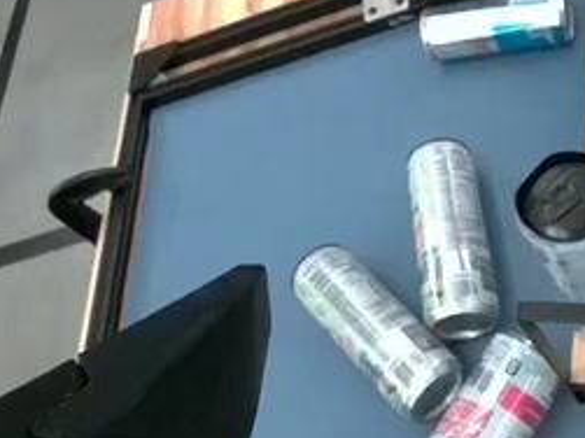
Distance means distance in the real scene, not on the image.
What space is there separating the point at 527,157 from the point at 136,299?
1.310ft

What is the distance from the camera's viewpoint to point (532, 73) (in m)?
0.665

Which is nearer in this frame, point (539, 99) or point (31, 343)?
point (539, 99)

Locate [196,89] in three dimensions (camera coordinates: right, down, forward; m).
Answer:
(-0.104, -0.147, 0.874)

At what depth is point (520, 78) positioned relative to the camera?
0.671 metres

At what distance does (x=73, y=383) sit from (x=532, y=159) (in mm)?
596

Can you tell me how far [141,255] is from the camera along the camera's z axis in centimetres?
79.6

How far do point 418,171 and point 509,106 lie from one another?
124mm

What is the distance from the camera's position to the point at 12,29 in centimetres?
282.2

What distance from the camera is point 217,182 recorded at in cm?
79.4

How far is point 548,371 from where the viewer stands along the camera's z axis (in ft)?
1.631

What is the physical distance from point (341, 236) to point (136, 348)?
60.6 cm

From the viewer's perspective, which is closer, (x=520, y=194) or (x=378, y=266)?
(x=520, y=194)

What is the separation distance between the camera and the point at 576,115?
0.623m

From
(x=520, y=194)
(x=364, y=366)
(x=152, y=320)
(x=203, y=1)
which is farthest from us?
(x=203, y=1)

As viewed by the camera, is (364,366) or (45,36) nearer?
(364,366)

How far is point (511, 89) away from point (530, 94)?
0.019 m

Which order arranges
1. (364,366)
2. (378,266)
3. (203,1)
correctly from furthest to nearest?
(203,1), (378,266), (364,366)

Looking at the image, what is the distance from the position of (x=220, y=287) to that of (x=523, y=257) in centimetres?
52.2

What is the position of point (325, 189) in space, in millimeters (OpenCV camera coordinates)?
(34, -28, 720)

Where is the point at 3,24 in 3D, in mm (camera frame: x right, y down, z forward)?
(-1027, -710, 2876)

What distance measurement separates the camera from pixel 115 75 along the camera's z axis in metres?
2.402

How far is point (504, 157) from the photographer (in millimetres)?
638
